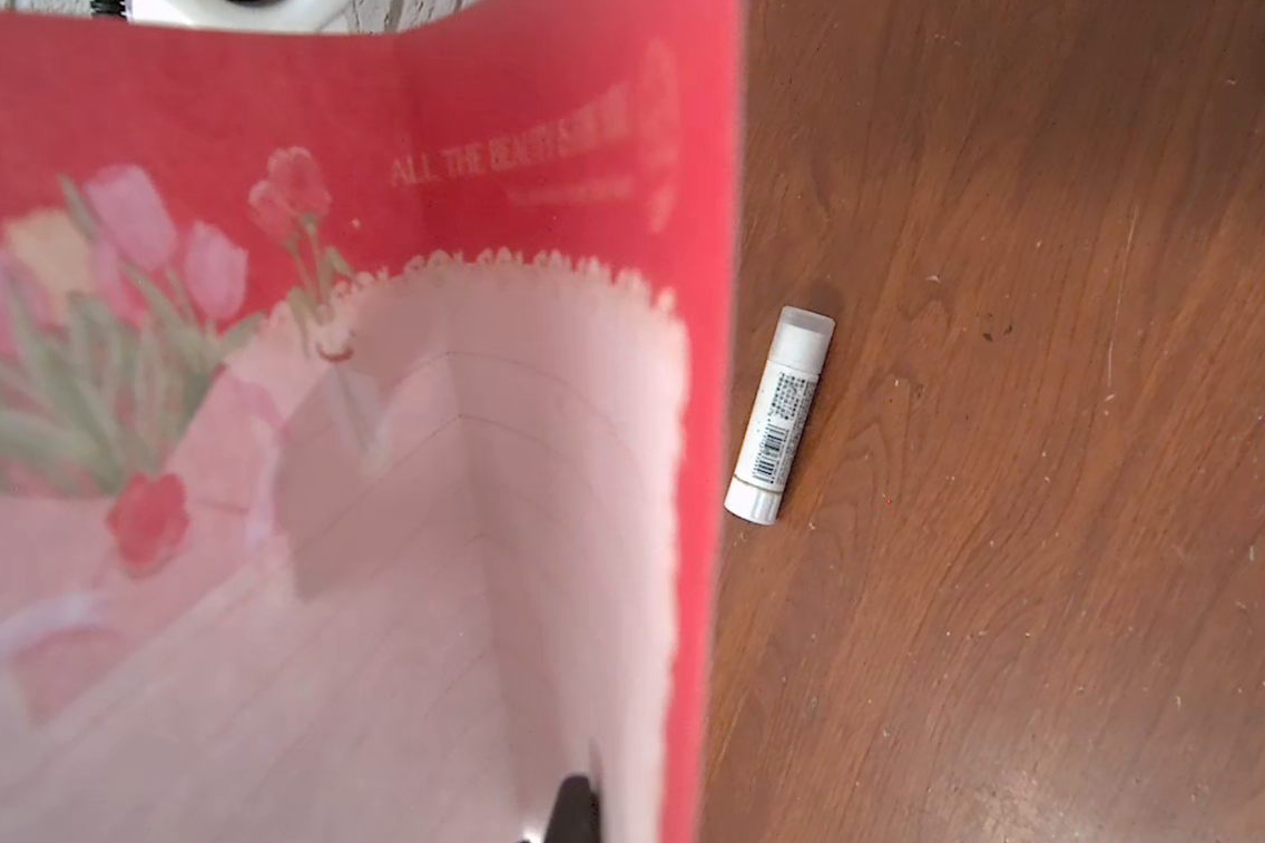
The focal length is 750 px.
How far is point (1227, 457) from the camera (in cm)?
22.5
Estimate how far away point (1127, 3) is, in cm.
27.1
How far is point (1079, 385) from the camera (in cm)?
26.3
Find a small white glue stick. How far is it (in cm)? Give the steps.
Location: (802, 327)
Opposite edges: (747, 521), (810, 311)
Size in the image = √((810 - 747)² + (521 - 311)²) = 219 px
True size ≈ 9.8 cm
Distance from the camera = focal length · true size / size in the image = 750 · 9.8 / 219 = 33.6 cm
